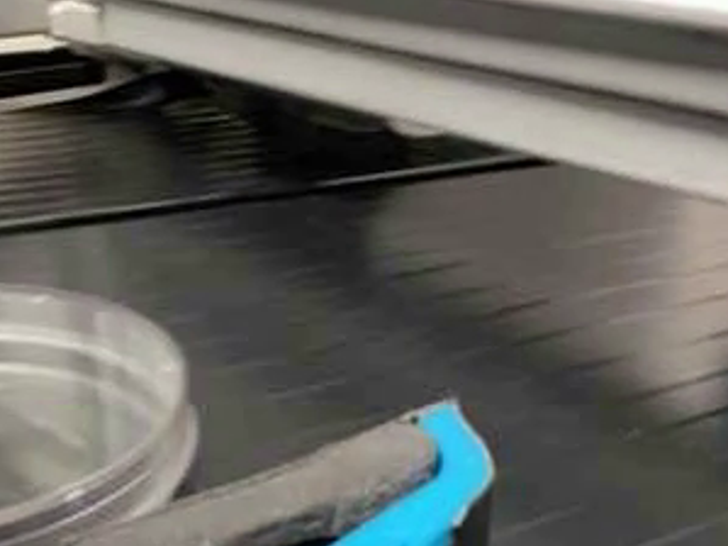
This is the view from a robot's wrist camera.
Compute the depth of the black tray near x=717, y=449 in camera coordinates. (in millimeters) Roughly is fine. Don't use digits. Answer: two hundred thirty-nine millimetres
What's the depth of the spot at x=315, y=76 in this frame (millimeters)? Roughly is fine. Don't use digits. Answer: three hundred seventy millimetres
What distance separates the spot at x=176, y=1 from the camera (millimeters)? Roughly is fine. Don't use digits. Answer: four hundred ten millimetres
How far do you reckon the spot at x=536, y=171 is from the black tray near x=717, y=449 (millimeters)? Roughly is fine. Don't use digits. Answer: two hundred twenty-three millimetres
